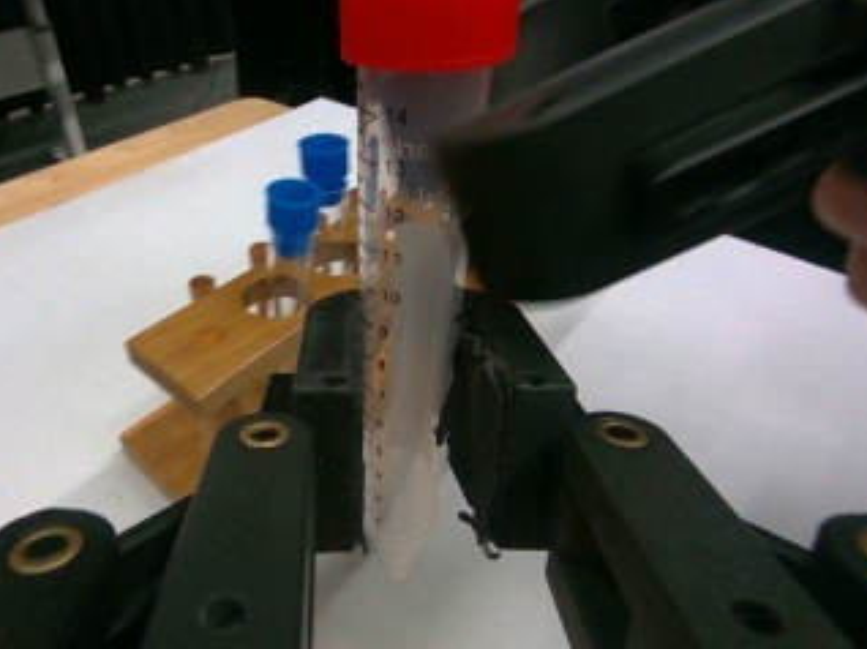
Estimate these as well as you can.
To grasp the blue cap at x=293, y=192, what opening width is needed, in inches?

~0.6 in

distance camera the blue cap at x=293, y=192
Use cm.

~17.4 cm

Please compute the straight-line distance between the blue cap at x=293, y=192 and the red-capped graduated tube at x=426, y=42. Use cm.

~11.5 cm

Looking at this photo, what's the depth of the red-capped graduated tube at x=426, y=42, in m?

~0.062 m

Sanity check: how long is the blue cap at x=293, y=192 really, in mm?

~23 mm

